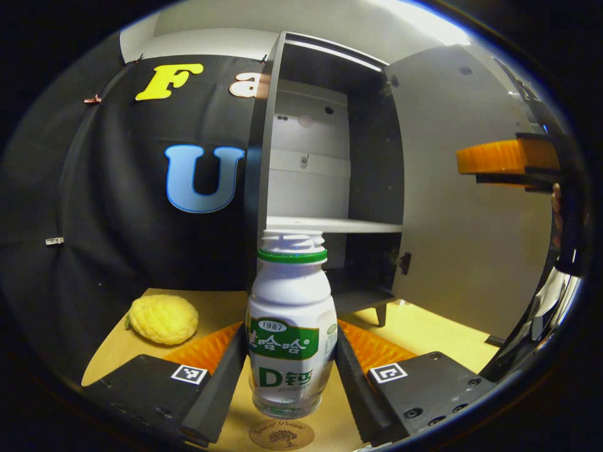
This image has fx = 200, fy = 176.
**Question:** What's the camera's distance to the spot at (228, 233), in centimeters?
**Answer:** 73.8

**Question:** What's the camera's distance to the bottle at (292, 326), in centimeters?
**Answer:** 9.0

**Question:** What's the camera's distance to the wooden table at (427, 326), in centimeters?
**Answer:** 47.7

**Question:** What's the camera's distance to the spot at (174, 140), in centimeters?
**Answer:** 60.8

